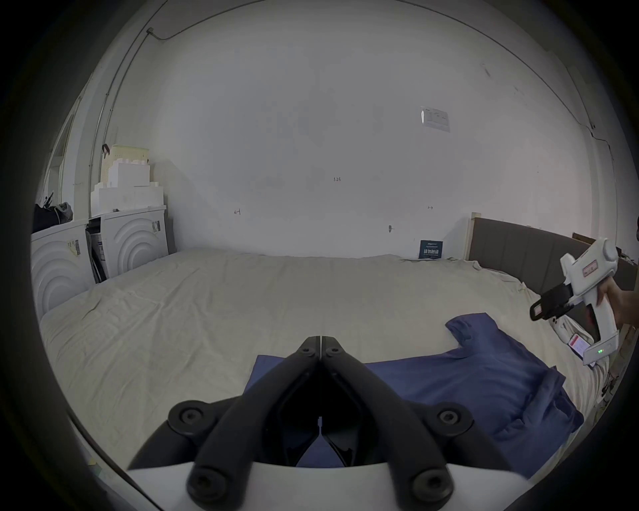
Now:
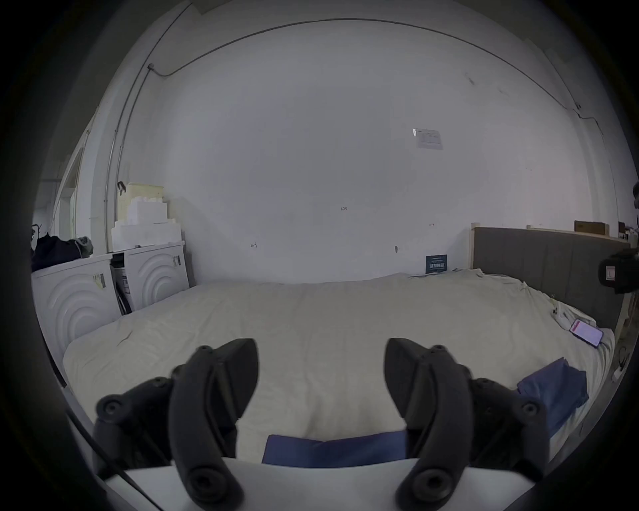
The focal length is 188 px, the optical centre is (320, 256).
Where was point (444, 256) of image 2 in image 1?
[440, 243]
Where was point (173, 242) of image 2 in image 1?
[154, 206]
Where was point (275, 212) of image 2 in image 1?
[262, 177]
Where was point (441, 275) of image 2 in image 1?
[435, 262]
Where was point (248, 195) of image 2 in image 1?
[235, 158]
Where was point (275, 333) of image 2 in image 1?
[245, 309]
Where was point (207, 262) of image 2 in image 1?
[189, 229]
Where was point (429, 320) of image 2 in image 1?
[422, 311]
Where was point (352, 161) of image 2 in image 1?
[351, 130]
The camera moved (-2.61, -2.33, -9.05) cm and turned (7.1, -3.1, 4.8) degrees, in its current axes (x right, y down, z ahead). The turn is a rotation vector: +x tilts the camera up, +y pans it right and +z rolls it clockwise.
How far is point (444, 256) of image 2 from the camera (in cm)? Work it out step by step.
In image 1: (440, 243)
Lens distortion: too large to triangulate
Estimated depth ≈ 116.0 cm
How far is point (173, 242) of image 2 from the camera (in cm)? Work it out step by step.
In image 1: (154, 206)
Lens distortion: too large to triangulate
Estimated depth ≈ 116.8 cm
